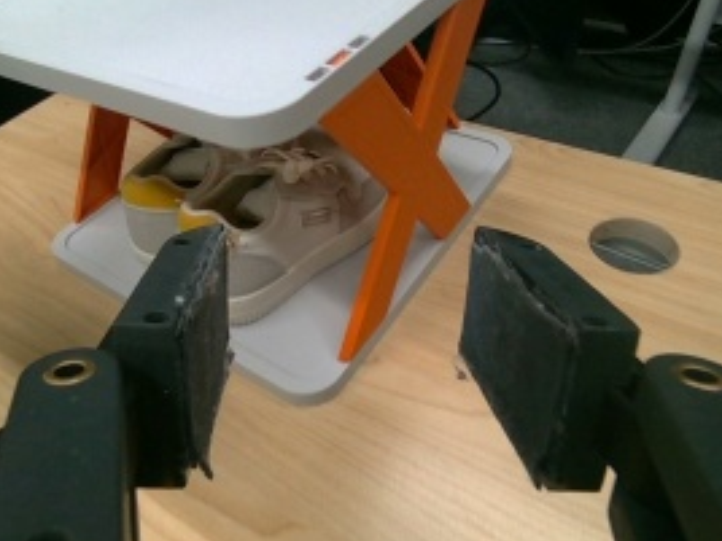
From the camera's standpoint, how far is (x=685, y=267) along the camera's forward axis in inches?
14.05

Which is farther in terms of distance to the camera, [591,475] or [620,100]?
[620,100]

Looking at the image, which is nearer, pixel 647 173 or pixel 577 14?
pixel 647 173

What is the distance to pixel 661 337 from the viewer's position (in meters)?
0.324

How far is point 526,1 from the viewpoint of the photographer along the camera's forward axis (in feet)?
4.715

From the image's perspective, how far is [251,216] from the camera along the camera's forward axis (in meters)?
0.332

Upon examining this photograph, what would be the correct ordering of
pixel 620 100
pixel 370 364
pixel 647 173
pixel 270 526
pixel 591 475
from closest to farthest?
pixel 591 475 → pixel 270 526 → pixel 370 364 → pixel 647 173 → pixel 620 100

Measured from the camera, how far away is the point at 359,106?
23.5 centimetres

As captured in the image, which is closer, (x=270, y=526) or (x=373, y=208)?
(x=270, y=526)

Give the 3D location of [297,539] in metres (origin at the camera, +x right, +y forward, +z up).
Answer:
(-0.028, 0.259, -0.118)

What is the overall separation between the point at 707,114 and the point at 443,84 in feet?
5.068

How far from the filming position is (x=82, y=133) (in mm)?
514

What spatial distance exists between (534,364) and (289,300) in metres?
0.265

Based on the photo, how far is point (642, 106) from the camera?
1.605 m

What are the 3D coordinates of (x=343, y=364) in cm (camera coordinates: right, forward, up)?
(-1.0, 30.8, -4.9)

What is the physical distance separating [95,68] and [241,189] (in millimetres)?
130

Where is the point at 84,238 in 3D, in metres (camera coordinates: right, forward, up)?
(-0.195, 0.396, 0.023)

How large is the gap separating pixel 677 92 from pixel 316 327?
147.1cm

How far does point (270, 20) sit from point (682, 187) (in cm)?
30.3

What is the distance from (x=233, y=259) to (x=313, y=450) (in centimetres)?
10.4

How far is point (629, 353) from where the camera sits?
3.07 inches

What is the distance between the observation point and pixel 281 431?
0.296 meters

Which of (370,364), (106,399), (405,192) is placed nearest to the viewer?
(106,399)
